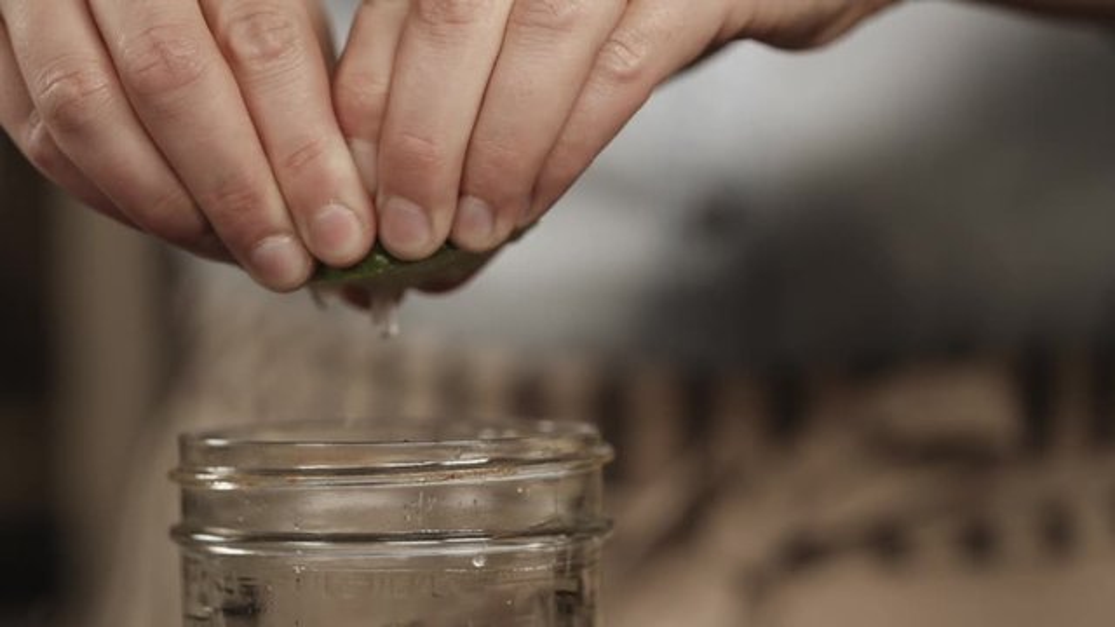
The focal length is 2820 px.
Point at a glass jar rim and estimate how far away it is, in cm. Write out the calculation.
Location: (382, 448)
Edges: (180, 455), (601, 441)
Span in the image = √((601 − 180)² + (455 − 441)²) = 421 px
True span ≈ 8.4 cm
Depth = focal length × true span ÷ span in the image = 2820 × 8.4 ÷ 421 = 56.3 cm
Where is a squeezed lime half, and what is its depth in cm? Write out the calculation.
Location: (406, 270)
Edges: (310, 283), (525, 232)
Span in the image = √((525 − 310)² + (283 − 232)²) = 221 px
True span ≈ 4.6 cm
Depth = focal length × true span ÷ span in the image = 2820 × 4.6 ÷ 221 = 58.7 cm
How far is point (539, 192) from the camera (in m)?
0.589
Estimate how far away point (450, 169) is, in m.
0.569
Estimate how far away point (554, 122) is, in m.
0.580
